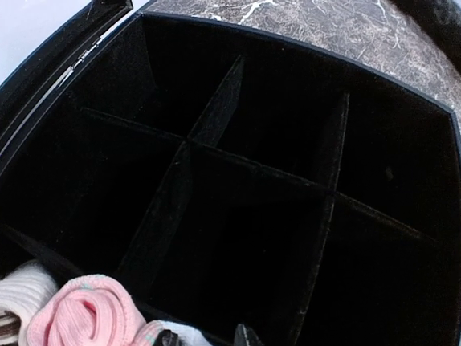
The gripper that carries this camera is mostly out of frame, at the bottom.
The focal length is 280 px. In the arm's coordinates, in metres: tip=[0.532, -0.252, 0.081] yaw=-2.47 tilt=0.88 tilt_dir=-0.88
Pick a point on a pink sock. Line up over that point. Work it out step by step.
Pink sock: pixel (90, 337)
Spot straight below the gripper: (207, 339)
Gap right in the picture: about -0.035 m
Gap up in the picture: about 0.001 m
Picture right, in the arm's axes = (cos(yaw), sin(yaw)) = (cos(-2.47), sin(-2.47)) = (-0.783, -0.622)
Picture up, in the arm's axes = (-sin(yaw), cos(yaw)) = (0.622, -0.783)
Move = gap right * picture right + gap up * picture up = -0.035 * (-0.783, -0.622) + 0.001 * (0.622, -0.783) = (0.028, 0.021) m
Target = tip + move = (0.532, -0.252) + (0.028, 0.021) = (0.560, -0.231) m
Distance to move = sqrt(0.028^2 + 0.021^2) = 0.035 m
Lined up already (within 0.02 m)? 0.035 >= 0.02, so no
